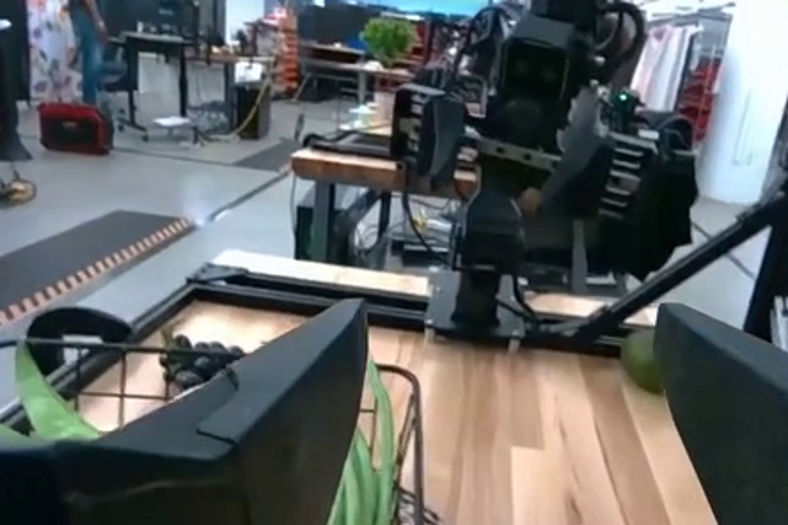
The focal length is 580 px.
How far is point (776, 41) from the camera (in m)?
4.33
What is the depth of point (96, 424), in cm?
50.4
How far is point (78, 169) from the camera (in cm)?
433.2
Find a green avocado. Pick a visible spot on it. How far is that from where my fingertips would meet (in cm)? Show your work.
Where the fingertips would meet: pixel (523, 330), depth ≈ 11.0 cm
Green avocado: pixel (638, 352), depth ≈ 69.4 cm
Forward = object depth − fingertip depth = 69.4 − 11.0 = 58.4 cm
Right of the fingertips ≈ 19.2 cm
Down from the fingertips ≈ 12.9 cm
Distance = √(forward² + right² + down²) = √(58.4² + 19.2² + 12.9²) = 62.8 cm
